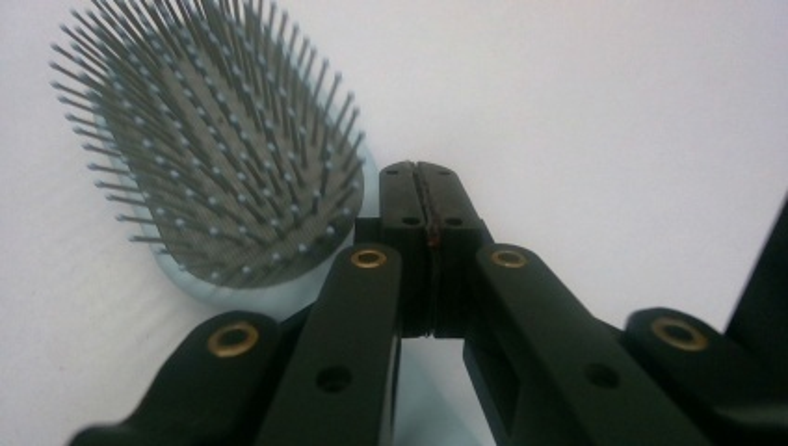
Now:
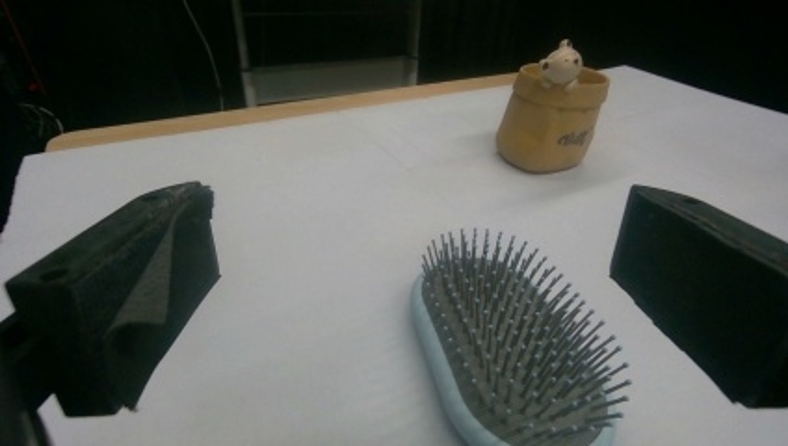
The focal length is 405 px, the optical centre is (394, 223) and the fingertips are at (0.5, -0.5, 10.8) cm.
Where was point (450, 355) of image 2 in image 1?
[145, 192]
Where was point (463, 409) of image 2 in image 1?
[171, 261]
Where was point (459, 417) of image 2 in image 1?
[171, 270]
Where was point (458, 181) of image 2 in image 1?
out of view
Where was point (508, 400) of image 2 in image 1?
[220, 232]
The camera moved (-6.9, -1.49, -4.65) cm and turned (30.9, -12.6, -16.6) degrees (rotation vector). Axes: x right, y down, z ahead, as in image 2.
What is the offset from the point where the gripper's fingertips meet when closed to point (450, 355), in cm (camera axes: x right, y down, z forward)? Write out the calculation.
Same point in image 1: (145, 192)
Lens distortion: small
With the camera's turn undone = (145, 192) rotated by (-30.9, 12.6, 16.6) degrees = (231, 355)
Parallax in x = 231 - 450 = -219 px
Pixels from centre = 231 - 394 = -163 px
Depth = (focal length * move right - pixels from centre * move ahead) / parallax = (405 * (-6.9) - (-163) * (-4.65)) / (-219) = (-2794.5 - 757.95) / (-219) = -3552.45 / (-219) = 16.2 cm
Right of the camera = (x - centre x) * depth / focal length = (450 - 394) * 16.2 / 405 = 2.2 cm
Down from the camera = (y - centre y) * depth / focal length = (355 - 223) * 16.2 / 405 = 5.3 cm
From the fingertips = (right, down, depth) - fingertips = (2.2, 5.3, 16.2) - (0.5, -0.5, 10.8) = (1.7, 5.8, 5.4) cm
Would closing now pinch that exact spot? no
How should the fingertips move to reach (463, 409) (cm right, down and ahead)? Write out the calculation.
Same point in image 1: (171, 261)
Lens distortion: small
With the camera's turn undone = (171, 261) rotated by (-30.9, 12.6, 16.6) degrees = (216, 434)
Parallax in x = 216 - 463 = -247 px
Pixels from centre = 216 - 394 = -178 px
Depth = (focal length * move right - pixels from centre * move ahead) / parallax = (405 * (-6.9) - (-178) * (-4.65)) / (-247) = (-2794.5 - 827.7) / (-247) = -3622.2 / (-247) = 14.7 cm
Right of the camera = (x - centre x) * depth / focal length = (463 - 394) * 14.7 / 405 = 2.5 cm
Down from the camera = (y - centre y) * depth / focal length = (409 - 223) * 14.7 / 405 = 6.8 cm
From the fingertips = (right, down, depth) - fingertips = (2.5, 6.8, 14.7) - (0.5, -0.5, 10.8) = (2.0, 7.3, 3.9) cm
Would closing now pinch that exact spot? no
